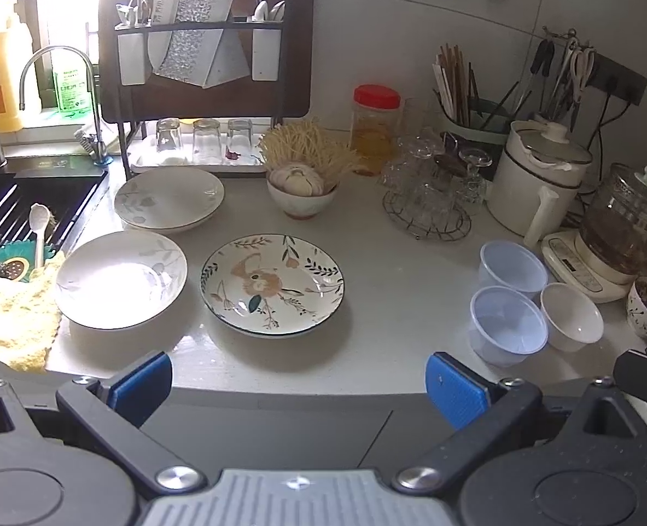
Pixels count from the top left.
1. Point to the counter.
<388, 267>
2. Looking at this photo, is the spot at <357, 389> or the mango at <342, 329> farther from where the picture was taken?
I don't see a mango.
